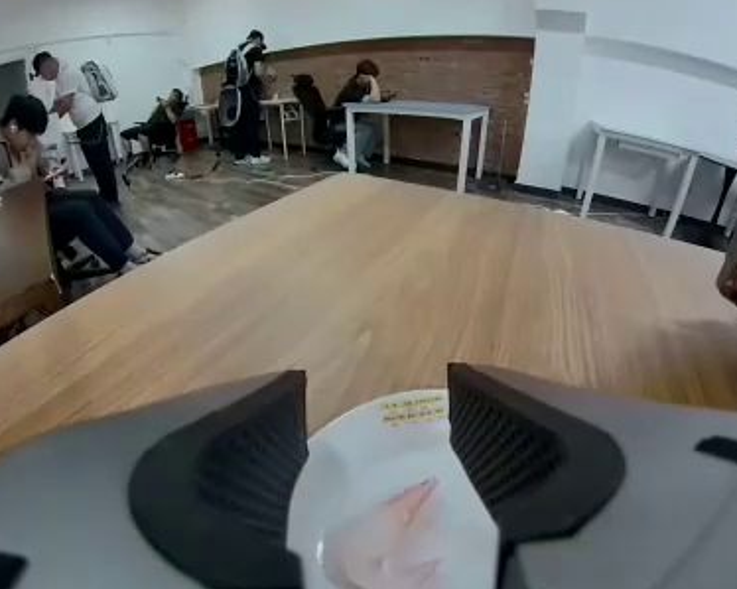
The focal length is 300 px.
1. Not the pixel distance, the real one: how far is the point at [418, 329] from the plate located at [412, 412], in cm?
7.2 centimeters.
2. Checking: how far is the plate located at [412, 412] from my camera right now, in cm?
15.9 centimeters.
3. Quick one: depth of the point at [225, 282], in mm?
264 millimeters.
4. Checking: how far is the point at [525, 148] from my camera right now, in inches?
89.0 inches.
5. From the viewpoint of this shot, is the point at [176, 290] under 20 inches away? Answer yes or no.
Yes.
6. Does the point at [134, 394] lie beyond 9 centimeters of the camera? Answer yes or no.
Yes.
